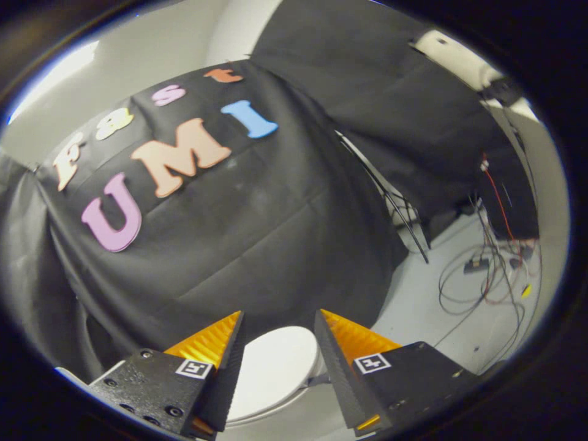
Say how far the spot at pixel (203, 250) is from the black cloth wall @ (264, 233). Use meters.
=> 0.234 m
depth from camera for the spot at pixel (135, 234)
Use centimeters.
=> 60.5 cm
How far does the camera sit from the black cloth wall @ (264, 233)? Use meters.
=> 0.693 m
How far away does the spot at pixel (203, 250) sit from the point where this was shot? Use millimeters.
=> 640 mm
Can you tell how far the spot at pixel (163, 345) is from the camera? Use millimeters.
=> 509 mm
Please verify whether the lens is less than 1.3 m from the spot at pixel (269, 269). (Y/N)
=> Y
